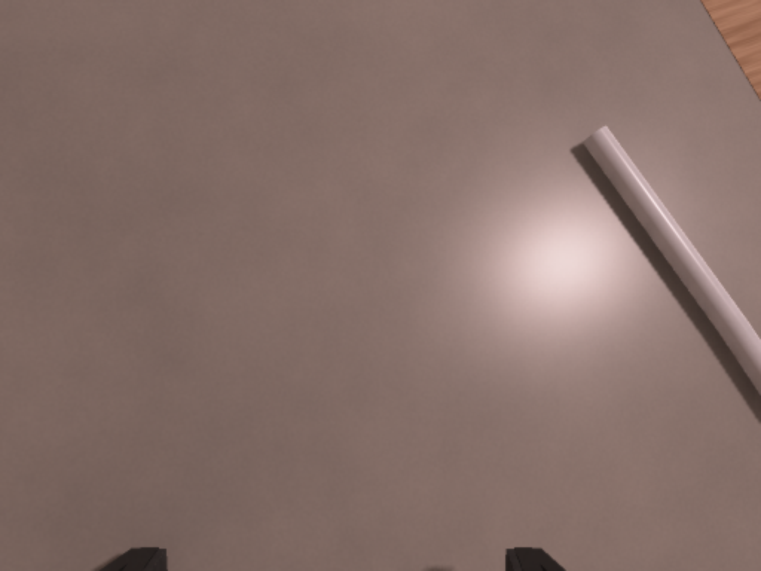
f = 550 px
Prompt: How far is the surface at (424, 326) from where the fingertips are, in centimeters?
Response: Looks like 5 centimeters.

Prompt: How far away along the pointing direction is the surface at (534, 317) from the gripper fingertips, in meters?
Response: 0.04 meters.

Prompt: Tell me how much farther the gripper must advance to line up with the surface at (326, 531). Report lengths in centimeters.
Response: 1 centimeter or so.

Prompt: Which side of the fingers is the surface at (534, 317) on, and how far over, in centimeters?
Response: Maybe 4 centimeters right.

